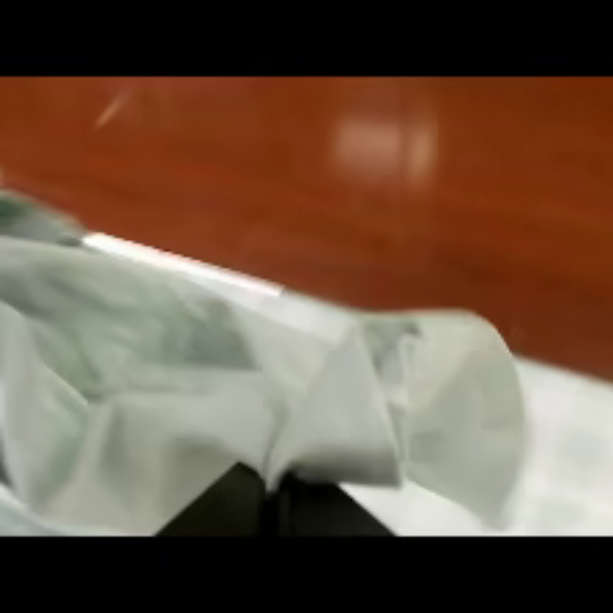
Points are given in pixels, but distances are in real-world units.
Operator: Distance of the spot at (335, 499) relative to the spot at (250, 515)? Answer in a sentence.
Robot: A straight line from the spot at (250, 515) to the spot at (335, 499) would be 21 millimetres long.
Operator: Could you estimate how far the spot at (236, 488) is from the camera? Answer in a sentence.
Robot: The distance between the lens and the spot at (236, 488) is 157 millimetres.
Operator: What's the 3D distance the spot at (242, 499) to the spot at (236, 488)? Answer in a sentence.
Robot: In the real scene, the spot at (242, 499) and the spot at (236, 488) are separated by 7 millimetres, point to point.
